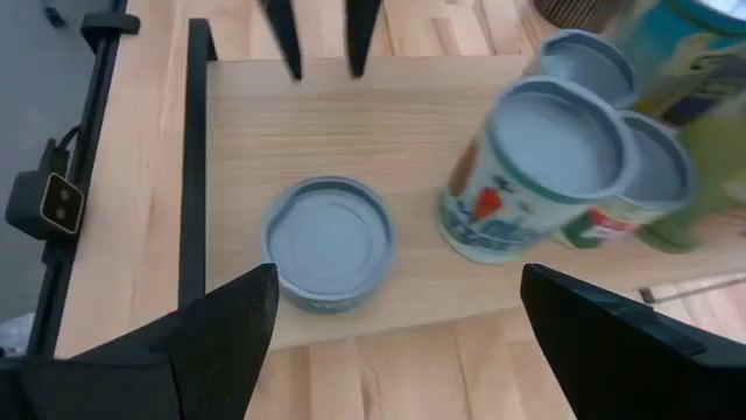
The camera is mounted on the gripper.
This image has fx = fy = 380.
Starting at the silvery-topped can at pixel column 578, row 57 and applying the offset to the blue-grey-topped can at pixel column 328, row 226 twice, on which side of the blue-grey-topped can at pixel column 328, row 226 do you land, right or left? left
If the gripper closed right now aiming at the silvery-topped can at pixel column 578, row 57, on which side of the silvery-topped can at pixel column 578, row 57, from the camera's view, would the gripper close, right or left? left
